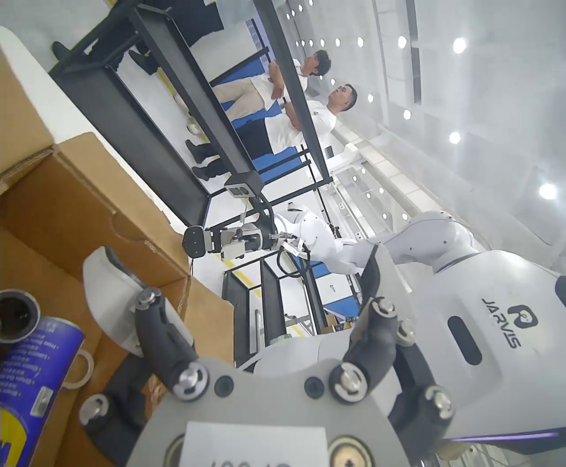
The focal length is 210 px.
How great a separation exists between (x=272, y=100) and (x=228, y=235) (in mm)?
2356

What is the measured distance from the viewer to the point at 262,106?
2.225 meters

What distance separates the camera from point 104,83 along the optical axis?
2.672 feet

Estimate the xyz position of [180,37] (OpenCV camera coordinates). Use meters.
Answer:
(-0.367, -0.812, 0.807)

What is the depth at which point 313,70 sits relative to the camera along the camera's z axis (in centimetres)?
183.9

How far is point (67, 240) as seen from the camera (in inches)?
10.46

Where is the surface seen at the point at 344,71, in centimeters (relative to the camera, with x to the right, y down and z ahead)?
(178.7, -401.5, 494.3)

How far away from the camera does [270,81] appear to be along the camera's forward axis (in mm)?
2152

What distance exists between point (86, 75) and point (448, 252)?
1272 millimetres

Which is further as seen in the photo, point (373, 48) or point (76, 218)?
point (373, 48)

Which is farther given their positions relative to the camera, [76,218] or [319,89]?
[319,89]

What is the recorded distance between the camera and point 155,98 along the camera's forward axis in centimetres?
199.8

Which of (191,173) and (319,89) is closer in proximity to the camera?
(191,173)

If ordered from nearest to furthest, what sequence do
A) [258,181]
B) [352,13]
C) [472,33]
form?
1. [258,181]
2. [472,33]
3. [352,13]

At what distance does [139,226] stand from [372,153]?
620.8 cm

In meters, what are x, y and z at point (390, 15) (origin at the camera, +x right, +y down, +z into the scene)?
(2.463, -4.563, 3.937)

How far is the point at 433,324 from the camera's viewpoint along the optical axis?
1.084 ft

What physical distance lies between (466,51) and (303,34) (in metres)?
3.249

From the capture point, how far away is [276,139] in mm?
1846

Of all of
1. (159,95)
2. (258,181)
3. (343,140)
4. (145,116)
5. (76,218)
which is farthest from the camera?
(343,140)

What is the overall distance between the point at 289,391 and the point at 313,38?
6.491 m

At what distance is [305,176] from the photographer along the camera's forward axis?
333.0 cm

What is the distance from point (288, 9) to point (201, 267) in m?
5.729
